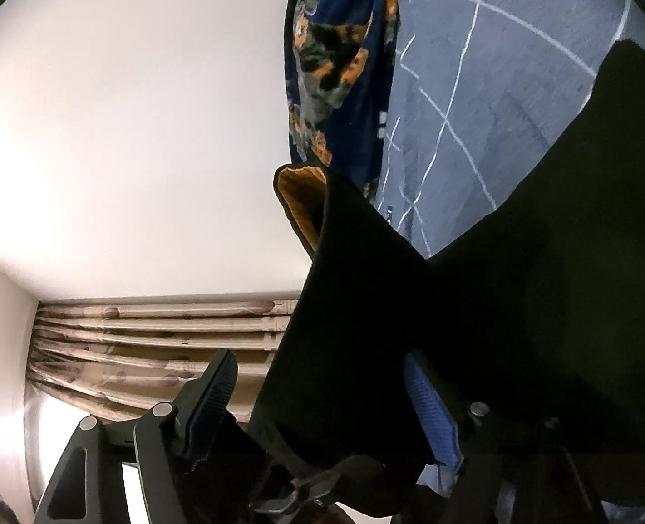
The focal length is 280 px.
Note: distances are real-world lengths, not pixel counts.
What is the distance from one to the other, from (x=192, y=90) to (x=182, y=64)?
6.9 cm

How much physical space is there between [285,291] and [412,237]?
1040 millimetres

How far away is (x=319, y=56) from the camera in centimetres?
32.5

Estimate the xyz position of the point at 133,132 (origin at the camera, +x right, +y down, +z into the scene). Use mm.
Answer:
(-476, -339, 539)

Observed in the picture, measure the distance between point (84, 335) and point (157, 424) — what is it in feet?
5.900

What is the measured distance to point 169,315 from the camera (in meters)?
1.273

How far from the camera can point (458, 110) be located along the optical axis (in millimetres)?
192

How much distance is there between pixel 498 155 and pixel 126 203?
0.979 metres

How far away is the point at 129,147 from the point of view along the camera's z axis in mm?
576

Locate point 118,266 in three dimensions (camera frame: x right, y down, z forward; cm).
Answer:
(-95.0, 0.7, 105.6)

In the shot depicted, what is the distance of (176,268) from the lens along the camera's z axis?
43.44 inches

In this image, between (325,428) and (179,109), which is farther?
(179,109)

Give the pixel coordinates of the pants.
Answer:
(501, 311)

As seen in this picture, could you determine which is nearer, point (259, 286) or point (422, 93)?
point (422, 93)

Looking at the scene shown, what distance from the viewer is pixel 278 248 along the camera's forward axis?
1.031m

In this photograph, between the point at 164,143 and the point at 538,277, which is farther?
the point at 164,143

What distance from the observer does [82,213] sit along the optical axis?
74.1 cm

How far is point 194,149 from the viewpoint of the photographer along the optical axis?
626mm
